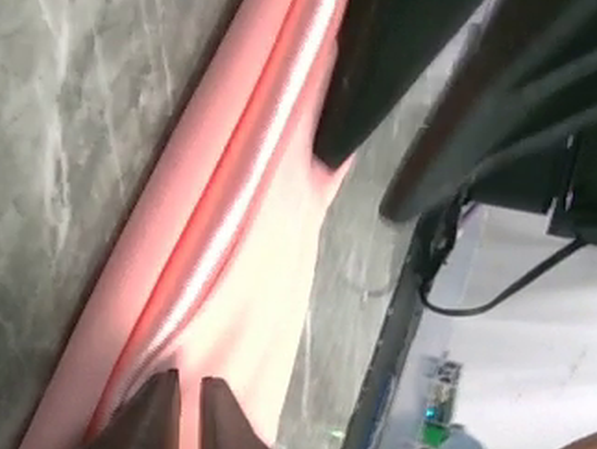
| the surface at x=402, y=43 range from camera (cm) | 19.9 |
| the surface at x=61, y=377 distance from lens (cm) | 11.4 |
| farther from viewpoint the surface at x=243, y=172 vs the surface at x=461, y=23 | surface at x=461, y=23 |
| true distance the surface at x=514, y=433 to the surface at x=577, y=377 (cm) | 31.5 |
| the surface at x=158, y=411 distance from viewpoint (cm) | 11.9 |
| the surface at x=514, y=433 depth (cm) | 184.9 |
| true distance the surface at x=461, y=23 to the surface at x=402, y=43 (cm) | 2.6 |
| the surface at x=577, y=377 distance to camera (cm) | 160.7 |
